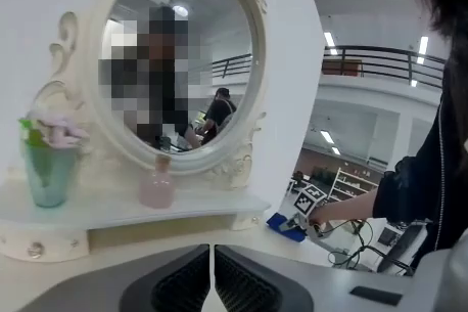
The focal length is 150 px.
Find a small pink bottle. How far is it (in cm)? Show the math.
Pixel: (158, 185)
Edge pixels: (142, 181), (172, 181)
Size in the image = 172 - 142 = 30 px
Actual size ≈ 6.1 cm
Distance from the camera = focal length · actual size / size in the image = 150 · 6.1 / 30 = 30.5 cm
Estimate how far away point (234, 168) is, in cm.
53.6
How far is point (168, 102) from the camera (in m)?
0.351
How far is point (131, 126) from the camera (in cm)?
31.0
